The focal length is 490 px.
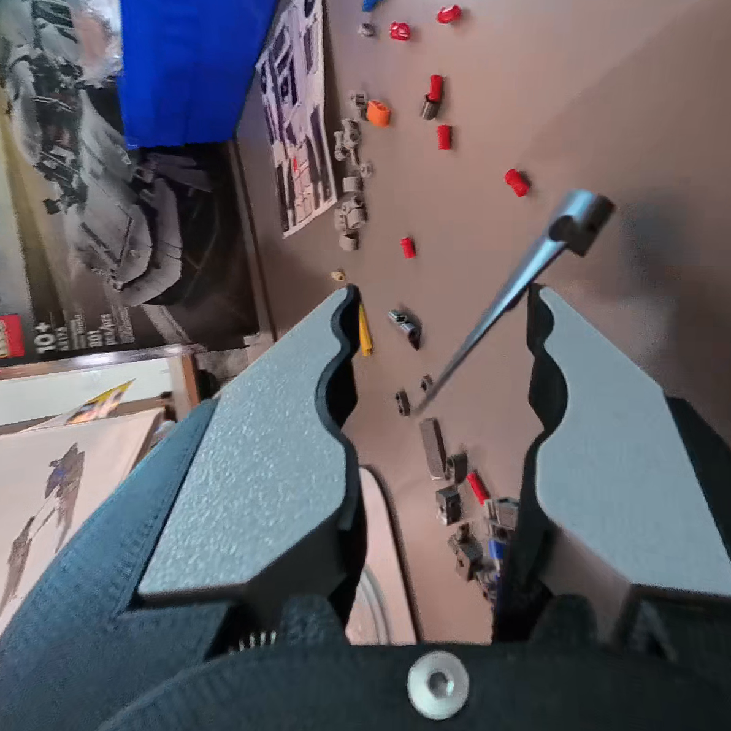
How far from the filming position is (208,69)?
439mm

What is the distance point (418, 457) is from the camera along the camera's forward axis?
0.288 m

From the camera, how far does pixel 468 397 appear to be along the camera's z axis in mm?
229

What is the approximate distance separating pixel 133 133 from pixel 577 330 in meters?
0.539

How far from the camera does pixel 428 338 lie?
25.5 centimetres

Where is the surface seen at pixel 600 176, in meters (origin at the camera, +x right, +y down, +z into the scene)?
(0.074, -0.059, 0.142)

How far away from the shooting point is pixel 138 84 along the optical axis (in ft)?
1.439

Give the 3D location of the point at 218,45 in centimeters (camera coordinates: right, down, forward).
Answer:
(-11.3, -25.7, 40.7)

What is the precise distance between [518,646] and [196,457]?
0.186ft

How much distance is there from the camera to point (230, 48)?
0.415 m

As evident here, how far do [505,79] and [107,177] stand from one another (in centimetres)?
50.0

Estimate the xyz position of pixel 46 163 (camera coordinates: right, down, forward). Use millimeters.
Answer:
(-303, -201, 533)

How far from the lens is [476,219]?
0.662ft

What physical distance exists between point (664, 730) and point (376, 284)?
270 mm

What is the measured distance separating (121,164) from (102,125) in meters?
0.041

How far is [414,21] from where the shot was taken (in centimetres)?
21.8

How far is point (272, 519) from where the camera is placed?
74 mm
